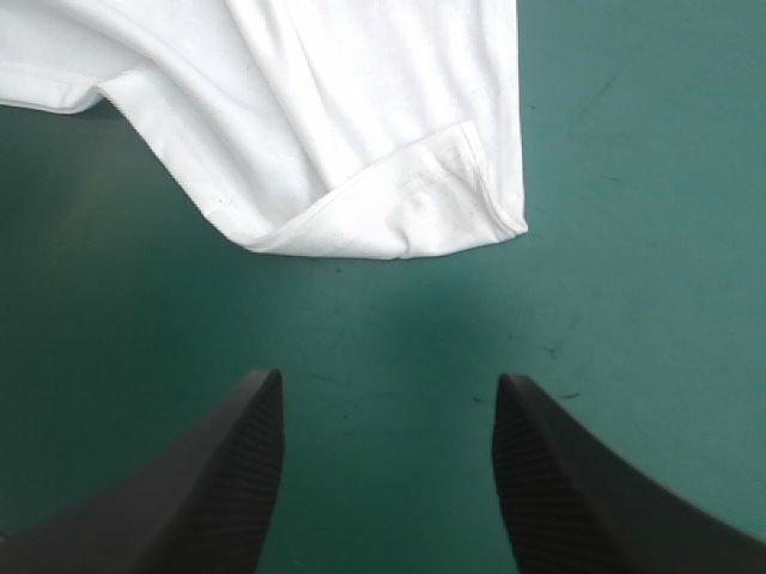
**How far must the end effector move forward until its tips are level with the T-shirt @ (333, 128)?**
Roughly 190 mm ahead of the tips.

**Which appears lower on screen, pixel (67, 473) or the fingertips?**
Pixel (67, 473) is lower in the photo.

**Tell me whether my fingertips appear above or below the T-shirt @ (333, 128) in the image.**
In the image, the fingertips are below the T-shirt @ (333, 128).

